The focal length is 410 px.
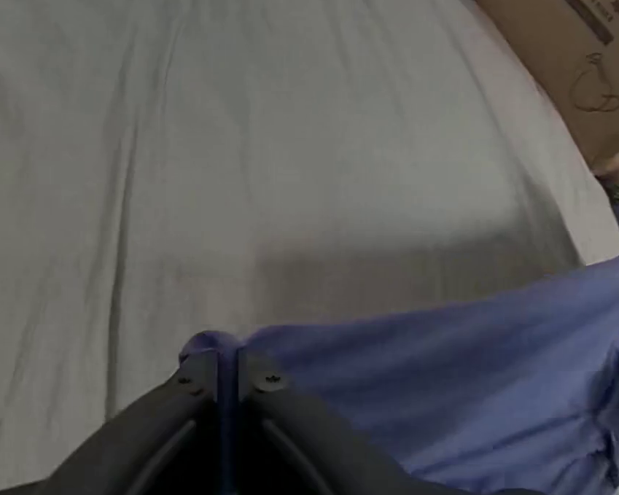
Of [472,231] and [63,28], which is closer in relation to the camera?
[63,28]

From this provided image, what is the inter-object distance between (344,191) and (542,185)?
15.69 inches

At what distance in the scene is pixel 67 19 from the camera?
30.5 centimetres

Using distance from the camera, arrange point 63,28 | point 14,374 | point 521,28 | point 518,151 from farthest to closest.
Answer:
point 521,28 > point 518,151 > point 63,28 > point 14,374

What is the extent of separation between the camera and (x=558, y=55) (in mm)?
812

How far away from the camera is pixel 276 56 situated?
415 millimetres

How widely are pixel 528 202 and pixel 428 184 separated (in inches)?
8.23

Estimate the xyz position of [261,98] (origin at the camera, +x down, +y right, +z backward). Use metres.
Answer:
(-0.141, -0.043, -0.373)

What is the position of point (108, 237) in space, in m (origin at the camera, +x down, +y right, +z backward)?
(-0.004, -0.129, -0.248)

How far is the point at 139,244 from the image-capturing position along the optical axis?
256 mm

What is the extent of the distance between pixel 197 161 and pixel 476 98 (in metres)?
0.50

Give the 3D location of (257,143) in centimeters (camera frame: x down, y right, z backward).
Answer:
(-8.8, -4.3, -34.4)

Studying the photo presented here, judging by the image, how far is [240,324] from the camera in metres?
0.27

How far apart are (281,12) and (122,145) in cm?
31.1

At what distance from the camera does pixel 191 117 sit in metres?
0.32

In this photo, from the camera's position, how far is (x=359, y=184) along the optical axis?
0.38 m

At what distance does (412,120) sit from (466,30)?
1.574 ft

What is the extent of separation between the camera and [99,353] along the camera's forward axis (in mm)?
216

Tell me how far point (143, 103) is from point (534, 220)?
0.50 m

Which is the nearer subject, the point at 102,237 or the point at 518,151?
the point at 102,237

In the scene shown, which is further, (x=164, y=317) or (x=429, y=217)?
(x=429, y=217)

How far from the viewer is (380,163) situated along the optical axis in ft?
1.35

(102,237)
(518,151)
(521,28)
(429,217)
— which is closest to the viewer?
(102,237)
